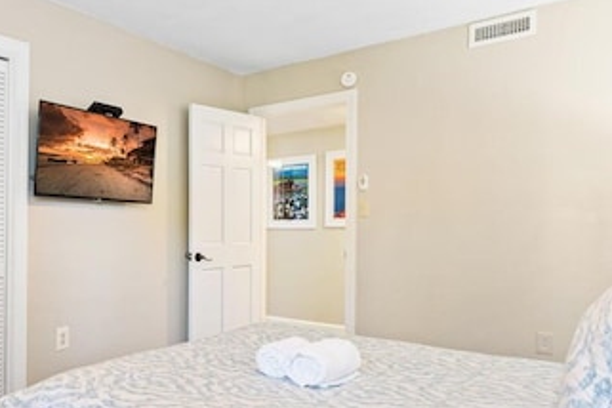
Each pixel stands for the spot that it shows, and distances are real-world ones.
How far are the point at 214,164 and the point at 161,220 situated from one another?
62 cm

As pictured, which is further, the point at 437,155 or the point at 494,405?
the point at 437,155

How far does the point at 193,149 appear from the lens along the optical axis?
3746mm

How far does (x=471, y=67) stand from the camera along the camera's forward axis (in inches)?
146

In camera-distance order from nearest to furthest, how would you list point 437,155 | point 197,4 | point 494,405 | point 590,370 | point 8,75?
point 590,370 < point 494,405 < point 8,75 < point 197,4 < point 437,155

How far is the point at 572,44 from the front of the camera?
3464mm

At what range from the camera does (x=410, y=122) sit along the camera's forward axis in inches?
151

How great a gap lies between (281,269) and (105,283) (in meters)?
3.17

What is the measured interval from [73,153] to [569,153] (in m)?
2.88

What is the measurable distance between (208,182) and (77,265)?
4.08 ft

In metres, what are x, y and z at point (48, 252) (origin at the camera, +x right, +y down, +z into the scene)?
(-1.53, 0.28, 2.78)

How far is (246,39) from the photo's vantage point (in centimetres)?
372

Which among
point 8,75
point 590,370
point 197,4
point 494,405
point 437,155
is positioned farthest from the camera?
point 437,155

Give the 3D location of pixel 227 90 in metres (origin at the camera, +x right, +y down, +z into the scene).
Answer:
(-0.70, -0.94, 4.38)

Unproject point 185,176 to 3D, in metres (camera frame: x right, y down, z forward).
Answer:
(-0.94, -0.21, 3.85)

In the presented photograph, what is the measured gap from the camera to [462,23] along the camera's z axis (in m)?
3.72

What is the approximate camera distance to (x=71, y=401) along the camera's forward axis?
1240mm

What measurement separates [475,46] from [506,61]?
0.69 feet

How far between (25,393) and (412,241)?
289 centimetres

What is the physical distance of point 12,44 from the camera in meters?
2.63

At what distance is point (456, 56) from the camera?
374cm

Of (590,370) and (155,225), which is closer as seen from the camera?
(590,370)
